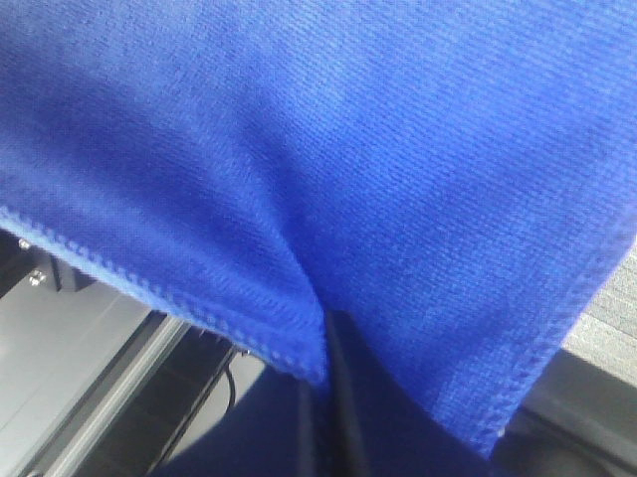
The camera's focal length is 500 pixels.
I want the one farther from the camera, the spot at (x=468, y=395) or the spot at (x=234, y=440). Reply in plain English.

Looking at the spot at (x=468, y=395) and the spot at (x=234, y=440), the one further back is the spot at (x=468, y=395).

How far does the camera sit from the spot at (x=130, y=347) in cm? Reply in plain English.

Seen from the camera, the spot at (x=130, y=347) lies at a depth of 40.6 centimetres.

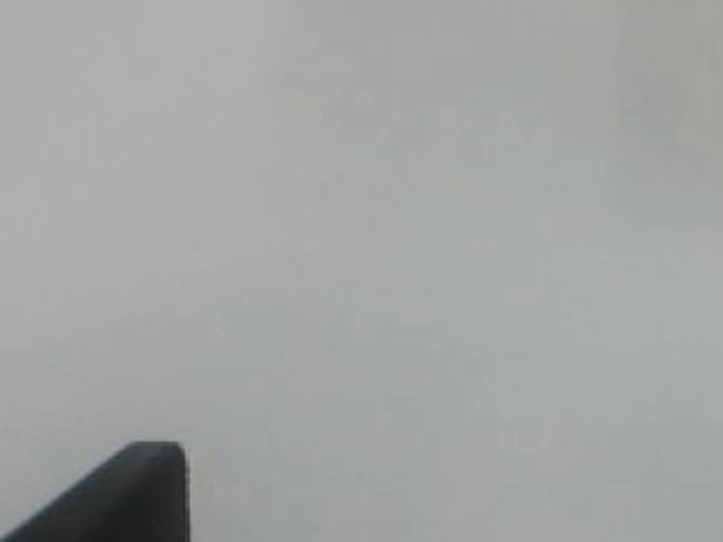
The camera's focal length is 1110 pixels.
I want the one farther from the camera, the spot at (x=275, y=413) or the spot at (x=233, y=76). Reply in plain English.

Looking at the spot at (x=275, y=413) and the spot at (x=233, y=76), the one further back is the spot at (x=233, y=76).

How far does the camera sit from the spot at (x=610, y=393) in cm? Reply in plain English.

Seen from the camera, the spot at (x=610, y=393) lies at a depth of 39.4 centimetres.

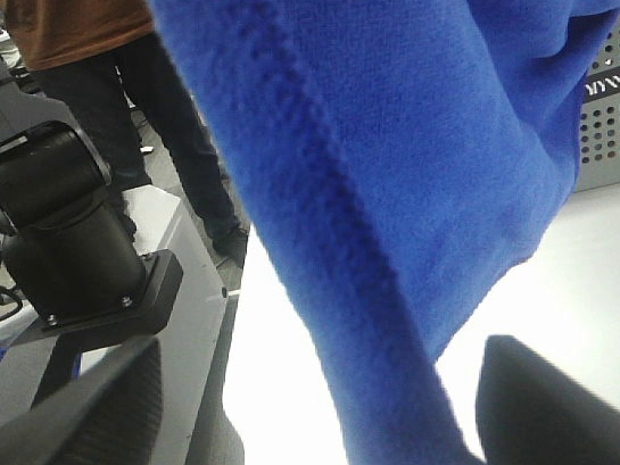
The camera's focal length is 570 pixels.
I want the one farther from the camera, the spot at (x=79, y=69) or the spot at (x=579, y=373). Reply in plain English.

Looking at the spot at (x=79, y=69) and the spot at (x=579, y=373), the one further back is the spot at (x=79, y=69).

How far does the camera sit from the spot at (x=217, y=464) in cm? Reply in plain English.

Seen from the camera, the spot at (x=217, y=464) lies at a depth of 110.2 centimetres.

